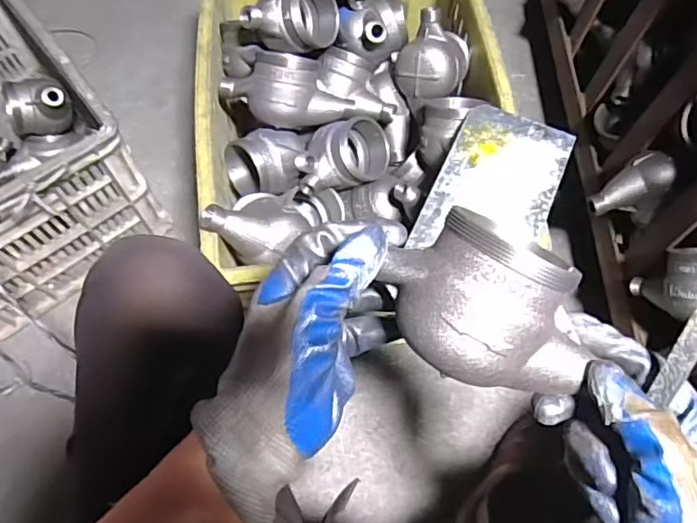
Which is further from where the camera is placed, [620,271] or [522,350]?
[620,271]

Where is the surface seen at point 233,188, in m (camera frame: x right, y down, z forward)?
(-0.146, -0.094, 0.700)

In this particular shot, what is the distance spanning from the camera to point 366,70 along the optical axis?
27.86 inches

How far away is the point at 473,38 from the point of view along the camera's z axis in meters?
0.708

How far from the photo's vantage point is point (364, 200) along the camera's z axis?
684 mm

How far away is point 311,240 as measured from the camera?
1.029 ft

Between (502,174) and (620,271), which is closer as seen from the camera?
(502,174)

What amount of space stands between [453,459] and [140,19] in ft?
3.010

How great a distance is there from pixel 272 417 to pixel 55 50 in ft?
2.142

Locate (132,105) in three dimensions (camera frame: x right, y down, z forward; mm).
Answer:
(-392, -283, 998)

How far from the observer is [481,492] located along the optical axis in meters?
0.674

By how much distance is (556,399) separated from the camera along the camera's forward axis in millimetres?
307

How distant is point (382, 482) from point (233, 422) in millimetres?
560

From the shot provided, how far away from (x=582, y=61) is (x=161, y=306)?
779mm

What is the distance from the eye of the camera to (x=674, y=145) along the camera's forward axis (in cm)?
62.5

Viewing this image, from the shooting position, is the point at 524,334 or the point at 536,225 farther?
the point at 536,225

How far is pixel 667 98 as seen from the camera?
630 mm

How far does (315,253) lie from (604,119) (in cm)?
65.7

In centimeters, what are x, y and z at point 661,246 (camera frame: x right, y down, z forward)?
(36.6, -1.7, 64.3)

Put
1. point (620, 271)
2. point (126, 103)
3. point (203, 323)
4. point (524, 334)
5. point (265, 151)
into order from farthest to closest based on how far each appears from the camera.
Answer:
point (126, 103) → point (620, 271) → point (265, 151) → point (203, 323) → point (524, 334)

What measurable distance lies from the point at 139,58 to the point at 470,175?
725 millimetres

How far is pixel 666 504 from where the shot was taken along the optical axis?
0.261 m

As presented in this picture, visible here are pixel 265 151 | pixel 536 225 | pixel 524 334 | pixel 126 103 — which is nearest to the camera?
pixel 524 334
